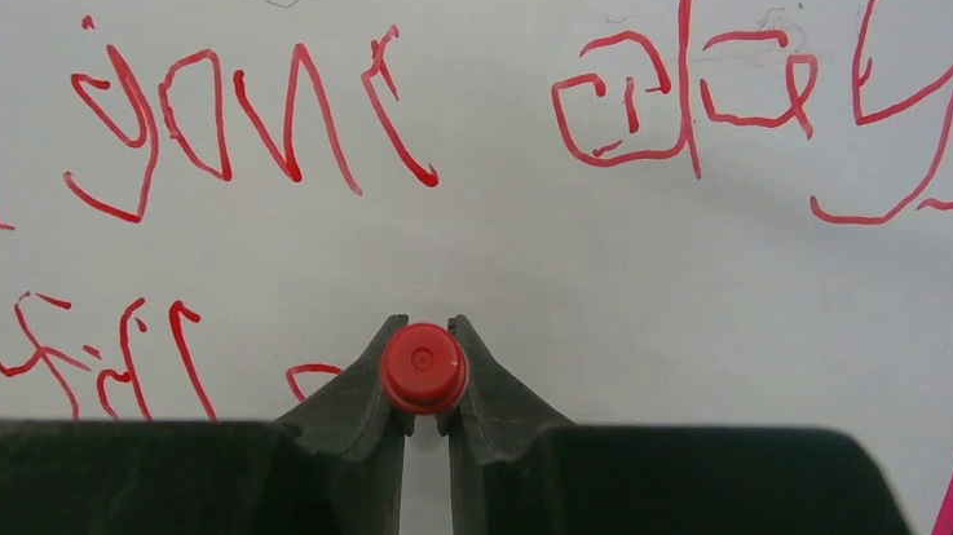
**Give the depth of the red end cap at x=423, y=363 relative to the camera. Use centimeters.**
10 cm

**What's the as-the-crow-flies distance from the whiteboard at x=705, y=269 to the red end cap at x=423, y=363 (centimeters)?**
10 cm

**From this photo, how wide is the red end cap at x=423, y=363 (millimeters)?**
15 mm

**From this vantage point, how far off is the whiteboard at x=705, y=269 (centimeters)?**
16 cm

